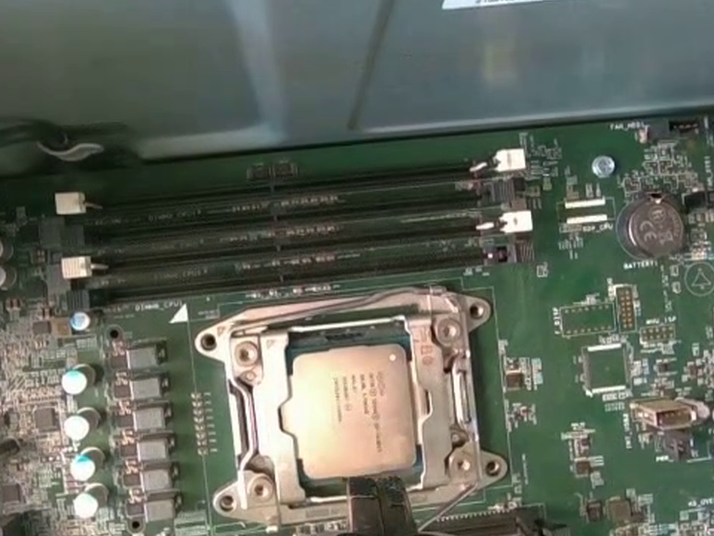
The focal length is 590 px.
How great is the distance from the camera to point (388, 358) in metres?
0.20

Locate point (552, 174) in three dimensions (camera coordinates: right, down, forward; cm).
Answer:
(7.2, -3.4, 21.7)

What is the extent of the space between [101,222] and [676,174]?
0.21 m

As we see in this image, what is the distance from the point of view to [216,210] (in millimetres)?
205

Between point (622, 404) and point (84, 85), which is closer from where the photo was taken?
point (84, 85)

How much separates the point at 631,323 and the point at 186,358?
0.532ft

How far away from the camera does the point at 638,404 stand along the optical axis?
21.7 cm

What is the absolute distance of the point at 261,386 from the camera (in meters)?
0.20

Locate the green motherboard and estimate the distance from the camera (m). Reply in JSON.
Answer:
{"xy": [609, 353], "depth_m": 0.218}

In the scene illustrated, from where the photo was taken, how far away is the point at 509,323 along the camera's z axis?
8.46 inches

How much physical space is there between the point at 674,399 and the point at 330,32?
0.610 ft

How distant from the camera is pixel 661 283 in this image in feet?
0.72

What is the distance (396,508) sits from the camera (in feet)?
0.45

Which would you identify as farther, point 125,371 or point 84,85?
point 125,371

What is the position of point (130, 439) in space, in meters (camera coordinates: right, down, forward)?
(-0.079, 0.060, 0.203)

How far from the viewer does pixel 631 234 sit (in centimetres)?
21.3

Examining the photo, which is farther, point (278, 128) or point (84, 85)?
point (278, 128)

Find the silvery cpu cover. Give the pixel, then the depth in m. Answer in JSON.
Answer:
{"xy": [255, 419], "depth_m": 0.202}

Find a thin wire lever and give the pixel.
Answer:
[452, 502]

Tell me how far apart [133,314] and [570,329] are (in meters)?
0.16
